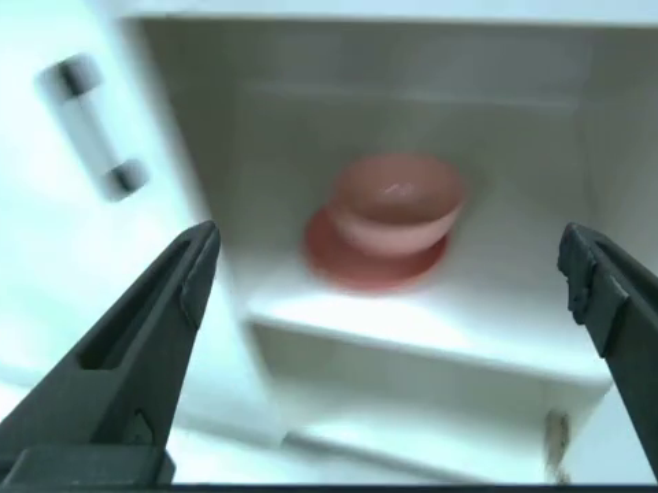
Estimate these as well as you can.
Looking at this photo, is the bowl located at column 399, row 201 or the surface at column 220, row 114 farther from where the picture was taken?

My answer is the surface at column 220, row 114.

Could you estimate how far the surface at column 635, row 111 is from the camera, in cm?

The surface at column 635, row 111 sits about 41.1 centimeters away.

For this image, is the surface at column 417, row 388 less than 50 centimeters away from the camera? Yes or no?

no

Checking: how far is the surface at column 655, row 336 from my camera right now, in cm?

The camera is 7.8 centimeters from the surface at column 655, row 336.

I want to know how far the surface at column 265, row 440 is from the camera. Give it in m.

The depth is 0.753 meters.

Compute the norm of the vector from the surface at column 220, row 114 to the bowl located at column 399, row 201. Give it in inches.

14.9 inches or so.

